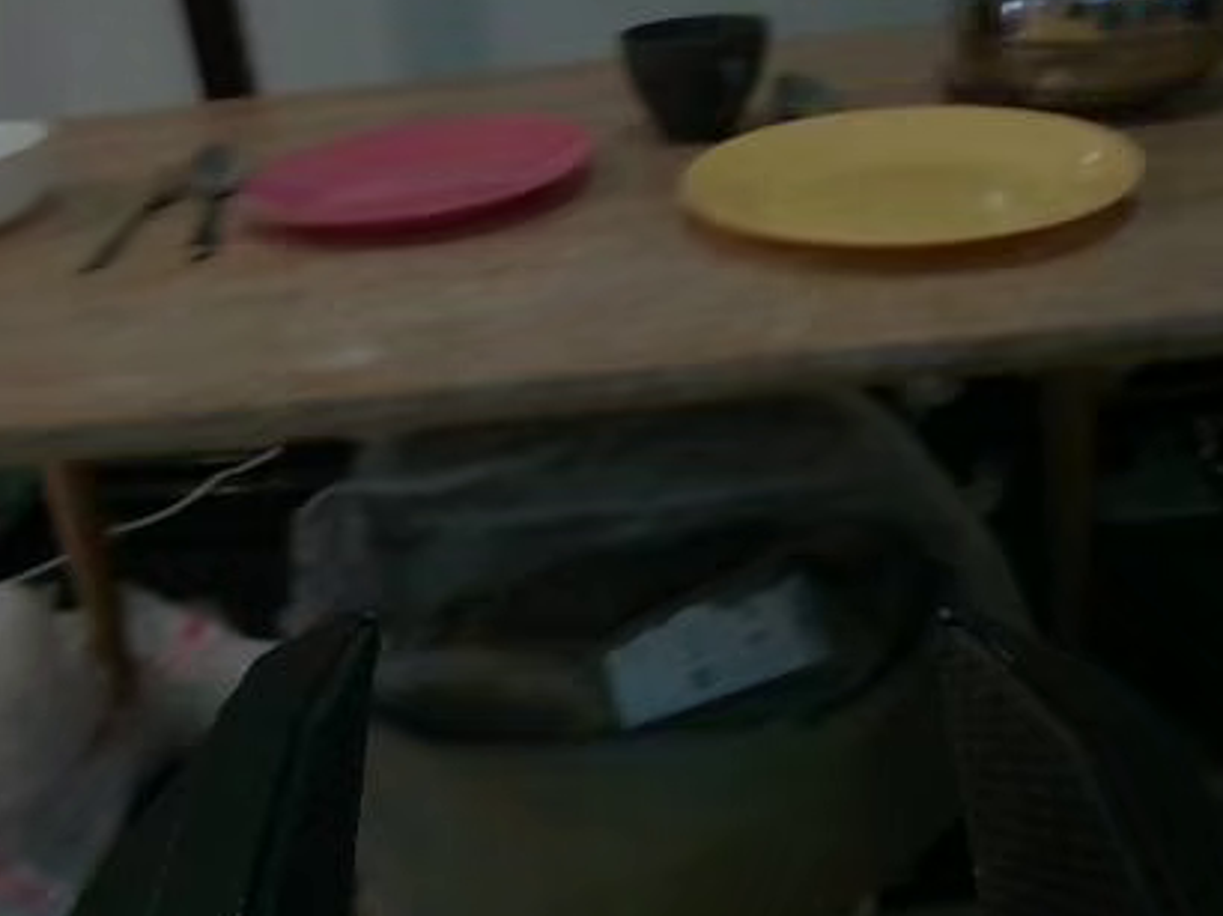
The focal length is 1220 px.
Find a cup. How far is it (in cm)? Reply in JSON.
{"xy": [693, 67], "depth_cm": 70.9}
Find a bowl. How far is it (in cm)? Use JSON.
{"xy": [1099, 31], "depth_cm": 66.0}
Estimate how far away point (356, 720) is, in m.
0.099
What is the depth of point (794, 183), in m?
0.620
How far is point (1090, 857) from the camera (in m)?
0.081
